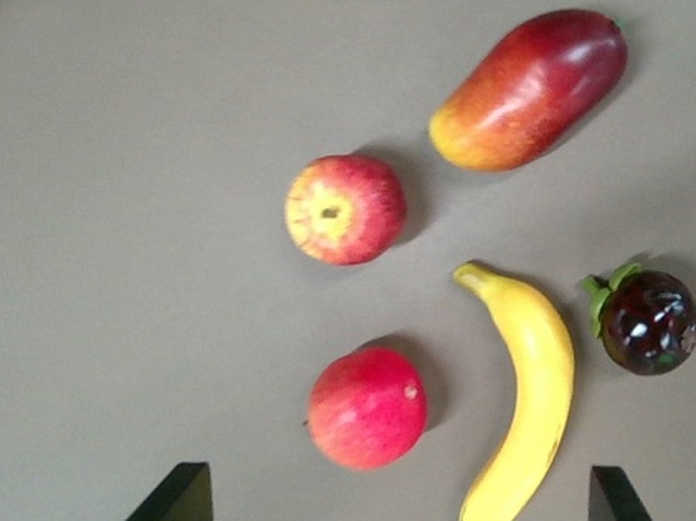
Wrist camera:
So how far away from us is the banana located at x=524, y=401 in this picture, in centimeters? 40.1
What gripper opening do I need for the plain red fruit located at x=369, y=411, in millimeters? 79
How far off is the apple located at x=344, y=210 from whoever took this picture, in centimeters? 37.6
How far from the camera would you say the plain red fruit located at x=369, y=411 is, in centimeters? 39.6
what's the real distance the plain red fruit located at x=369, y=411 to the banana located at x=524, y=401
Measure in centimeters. 9.7
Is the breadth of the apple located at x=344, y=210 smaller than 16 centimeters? Yes
